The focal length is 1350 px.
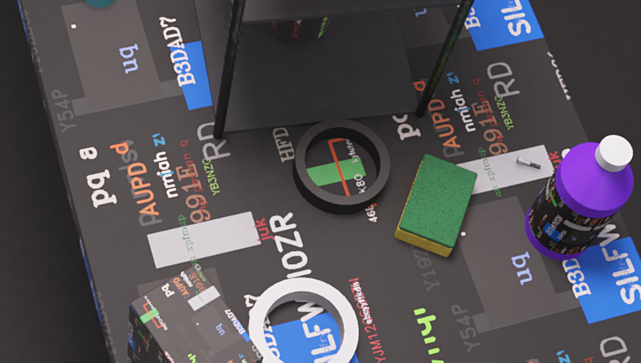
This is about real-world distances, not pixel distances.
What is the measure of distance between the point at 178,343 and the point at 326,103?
0.378 meters

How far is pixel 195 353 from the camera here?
1.086 metres

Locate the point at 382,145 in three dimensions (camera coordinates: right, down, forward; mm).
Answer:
(61, -36, 1343)

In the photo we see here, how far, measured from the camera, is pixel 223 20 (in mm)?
1403

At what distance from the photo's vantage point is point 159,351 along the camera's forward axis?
3.581 ft

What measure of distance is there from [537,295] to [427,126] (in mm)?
207

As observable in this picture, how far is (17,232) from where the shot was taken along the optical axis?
1.961m

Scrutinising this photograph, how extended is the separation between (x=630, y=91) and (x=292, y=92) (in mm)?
1002

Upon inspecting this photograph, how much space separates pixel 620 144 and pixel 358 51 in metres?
0.321

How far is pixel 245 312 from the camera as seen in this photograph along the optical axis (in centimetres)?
127.2

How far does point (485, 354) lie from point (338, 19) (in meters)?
0.388

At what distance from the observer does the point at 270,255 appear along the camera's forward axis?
1.301m

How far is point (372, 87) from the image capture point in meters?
1.393

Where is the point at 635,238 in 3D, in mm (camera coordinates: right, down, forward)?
(490, 89, 2102)

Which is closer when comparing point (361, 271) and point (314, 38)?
point (361, 271)

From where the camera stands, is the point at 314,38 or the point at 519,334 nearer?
the point at 519,334

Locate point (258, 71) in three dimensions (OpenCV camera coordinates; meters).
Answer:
(-0.064, -0.113, 1.382)

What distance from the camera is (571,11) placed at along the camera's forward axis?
7.461ft

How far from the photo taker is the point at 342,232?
1.322 metres

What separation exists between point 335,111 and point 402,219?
0.143 metres
